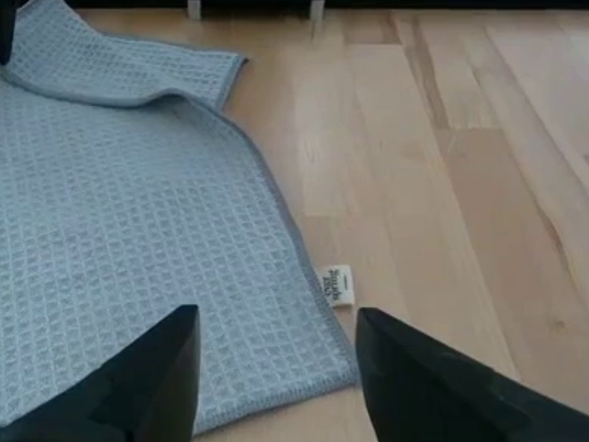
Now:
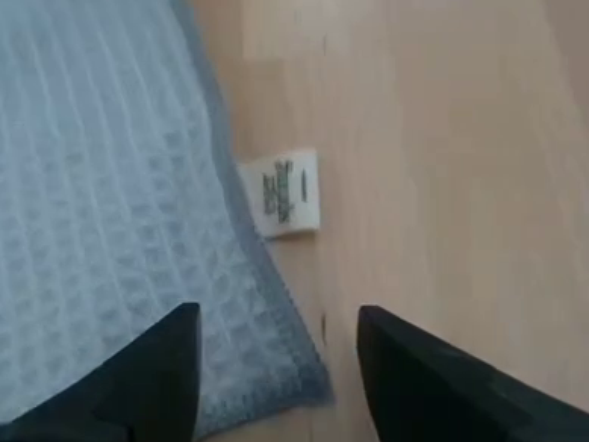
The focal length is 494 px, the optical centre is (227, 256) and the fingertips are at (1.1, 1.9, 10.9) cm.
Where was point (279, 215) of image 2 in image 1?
[333, 296]
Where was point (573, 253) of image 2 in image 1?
[476, 326]
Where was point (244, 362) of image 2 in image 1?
[323, 364]
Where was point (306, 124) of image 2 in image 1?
[343, 252]
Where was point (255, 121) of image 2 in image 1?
[316, 248]
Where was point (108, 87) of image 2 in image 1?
[237, 223]
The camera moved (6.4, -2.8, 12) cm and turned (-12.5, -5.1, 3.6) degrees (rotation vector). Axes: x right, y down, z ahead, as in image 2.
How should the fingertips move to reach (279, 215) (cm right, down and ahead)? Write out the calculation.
Same point in image 1: (333, 296)
Lens distortion: small
With the camera's turn undone = (333, 296) rotated by (12.5, 5.1, -3.6) degrees = (380, 179)
Parallax in x = 380 - 279 = 101 px
Pixels from centre = 380 - 227 = 153 px
Depth = (focal length * move right - pixels from centre * move ahead) / parallax = (494 * 6.4 - 153 * 12) / 101 = (3161.6 - 1836) / 101 = 1325.6 / 101 = 13.1 cm
Right of the camera = (x - centre x) * depth / focal length = (279 - 227) * 13.1 / 494 = 1.4 cm
Down from the camera = (y - centre y) * depth / focal length = (215 - 256) * 13.1 / 494 = -1.1 cm
From the fingertips = (right, down, depth) - fingertips = (1.4, -1.1, 13.1) - (1.1, 1.9, 10.9) = (0.3, -3.0, 2.2) cm
Between the fingers? no
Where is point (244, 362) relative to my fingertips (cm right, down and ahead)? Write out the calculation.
Same point in image 1: (323, 364)
Lens distortion: small
With the camera's turn undone = (323, 364) rotated by (12.5, 5.1, -3.6) degrees = (370, 248)
Parallax in x = 370 - 244 = 126 px
Pixels from centre = 370 - 227 = 143 px
Depth = (focal length * move right - pixels from centre * move ahead) / parallax = (494 * 6.4 - 143 * 12) / 126 = (3161.6 - 1716) / 126 = 1445.6 / 126 = 11.5 cm
Right of the camera = (x - centre x) * depth / focal length = (244 - 227) * 11.5 / 494 = 0.4 cm
Down from the camera = (y - centre y) * depth / focal length = (362 - 256) * 11.5 / 494 = 2.5 cm
From the fingertips = (right, down, depth) - fingertips = (0.4, 2.5, 11.5) - (1.1, 1.9, 10.9) = (-0.7, 0.6, 0.6) cm
Between the fingers? yes
